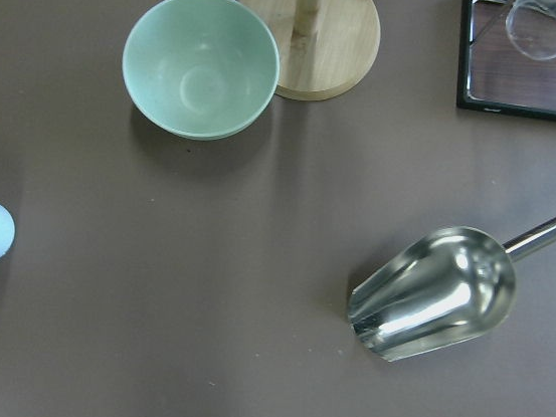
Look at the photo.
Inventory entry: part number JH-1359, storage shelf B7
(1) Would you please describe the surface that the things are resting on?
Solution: They are resting on a plain, smooth, grey-brown surface.
(2) What is the distance between the camera and the spot at pixel (279, 258)?
Solution: 43.5 cm
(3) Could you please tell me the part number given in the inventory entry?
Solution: JH-1359
(4) How far away from the viewer does the metal scoop at pixel (432, 292) sit?
Solution: 40.5 cm
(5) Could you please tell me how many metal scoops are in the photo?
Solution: One metal scoop
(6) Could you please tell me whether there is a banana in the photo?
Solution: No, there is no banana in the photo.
